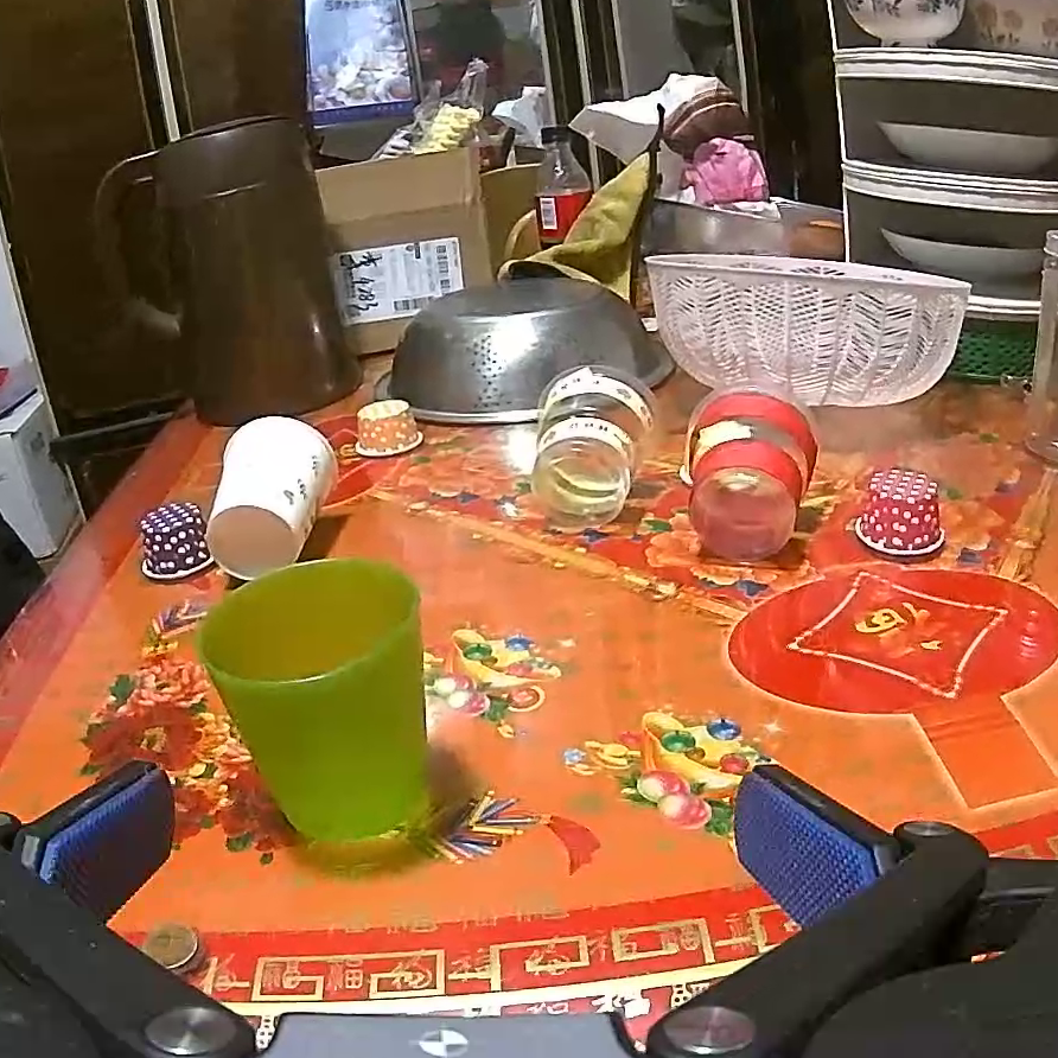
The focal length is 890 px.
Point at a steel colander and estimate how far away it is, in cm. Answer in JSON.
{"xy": [477, 355], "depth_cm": 68.0}
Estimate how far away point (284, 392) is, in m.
0.754
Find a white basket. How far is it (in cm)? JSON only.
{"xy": [839, 333], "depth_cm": 51.0}
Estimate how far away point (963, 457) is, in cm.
51.6
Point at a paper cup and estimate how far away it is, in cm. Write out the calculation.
Location: (279, 467)
Opposite edges: (218, 487), (318, 511)
Span in pixels = √((318 - 218)² + (511 - 487)²) = 103 px
True span ≈ 5.8 cm
Depth = focal length · true span / span in pixels = 890 · 5.8 / 103 = 50.1 cm
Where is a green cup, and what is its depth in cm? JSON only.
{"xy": [319, 745], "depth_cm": 27.3}
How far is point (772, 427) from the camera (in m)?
0.429
